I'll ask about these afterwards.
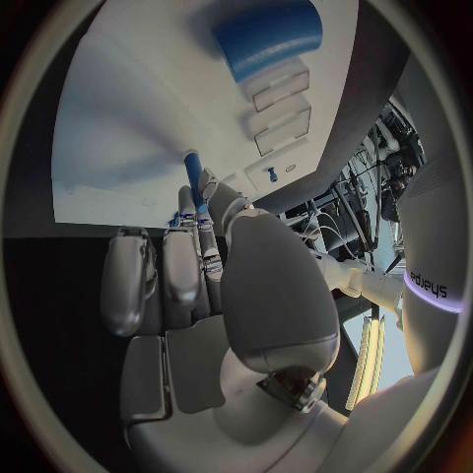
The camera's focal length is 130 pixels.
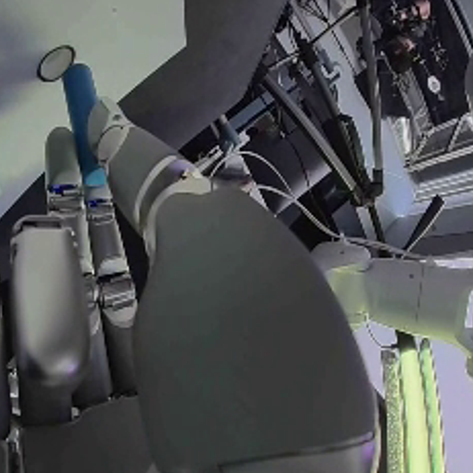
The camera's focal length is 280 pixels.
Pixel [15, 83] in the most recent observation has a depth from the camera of 9.2 cm.
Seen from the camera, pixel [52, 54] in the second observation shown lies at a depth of 10.0 cm.
